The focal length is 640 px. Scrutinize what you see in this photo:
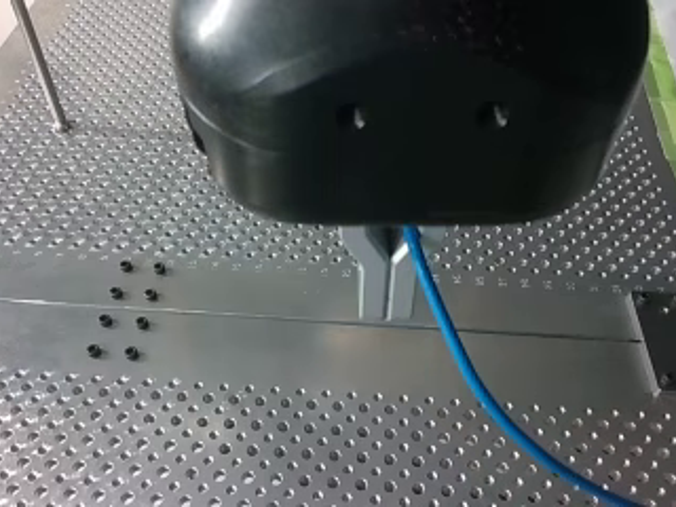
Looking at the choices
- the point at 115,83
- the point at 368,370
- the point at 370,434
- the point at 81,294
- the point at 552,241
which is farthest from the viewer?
the point at 115,83

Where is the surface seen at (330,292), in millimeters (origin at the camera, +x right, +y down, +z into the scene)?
(-7, 34, 562)

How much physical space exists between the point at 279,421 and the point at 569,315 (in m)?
0.263

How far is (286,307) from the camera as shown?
1.807 ft

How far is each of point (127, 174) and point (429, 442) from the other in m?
0.406

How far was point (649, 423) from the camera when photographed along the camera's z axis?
1.584ft

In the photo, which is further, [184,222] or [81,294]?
[184,222]

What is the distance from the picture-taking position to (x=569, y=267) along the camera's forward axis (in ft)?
1.926

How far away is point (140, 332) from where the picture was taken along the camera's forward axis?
0.530 meters

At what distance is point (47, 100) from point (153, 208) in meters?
0.229

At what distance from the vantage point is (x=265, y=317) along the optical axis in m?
0.543

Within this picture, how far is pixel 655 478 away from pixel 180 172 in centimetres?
50.4

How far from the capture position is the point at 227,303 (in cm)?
55.2

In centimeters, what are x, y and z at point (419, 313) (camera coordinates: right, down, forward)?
(7.0, 5.2, 54.8)

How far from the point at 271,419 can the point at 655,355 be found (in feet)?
1.027

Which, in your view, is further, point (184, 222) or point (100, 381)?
point (184, 222)

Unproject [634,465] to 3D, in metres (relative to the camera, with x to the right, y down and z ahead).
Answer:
(0.214, 0.153, 0.460)

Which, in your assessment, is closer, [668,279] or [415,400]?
[415,400]

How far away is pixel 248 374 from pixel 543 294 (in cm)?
26.6

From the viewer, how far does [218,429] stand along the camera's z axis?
473mm

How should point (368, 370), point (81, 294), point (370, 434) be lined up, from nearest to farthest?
point (370, 434) → point (368, 370) → point (81, 294)

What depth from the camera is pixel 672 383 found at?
50.2 centimetres

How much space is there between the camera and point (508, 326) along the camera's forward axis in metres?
0.542
